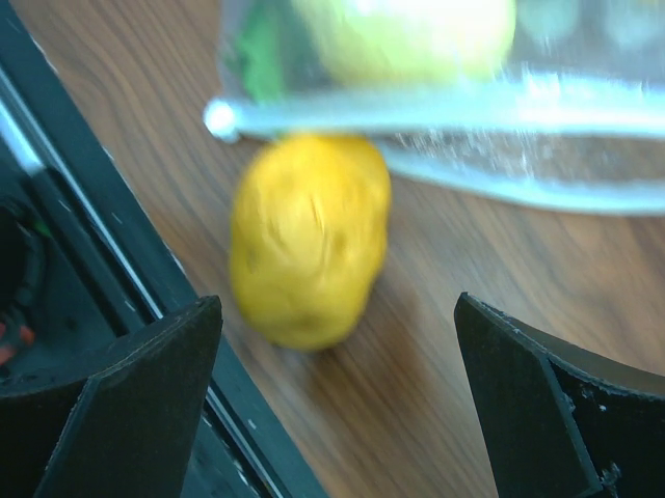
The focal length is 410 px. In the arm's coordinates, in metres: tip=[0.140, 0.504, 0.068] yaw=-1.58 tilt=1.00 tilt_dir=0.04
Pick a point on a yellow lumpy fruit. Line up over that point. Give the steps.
Yellow lumpy fruit: pixel (307, 239)
Going straight down, the gripper lands at: (337, 304)
Error right in the image ≈ -0.010 m
Error up in the image ≈ 0.023 m
Image right, in the arm's axes = (cos(yaw), sin(yaw)) = (cos(-1.58), sin(-1.58)) = (-0.009, -1.000)
Image up, in the arm's axes = (-sin(yaw), cos(yaw)) = (1.000, -0.009)
Move = error right · image right + error up · image up = -0.010 · (-0.009, -1.000) + 0.023 · (1.000, -0.009) = (0.023, 0.010) m
New position = tip + move = (0.140, 0.504) + (0.023, 0.010) = (0.163, 0.514) m
Length of the move = √(0.023² + 0.010²) = 0.025 m
Lined up already (within 0.02 m)? 0.025 ≥ 0.02, so no
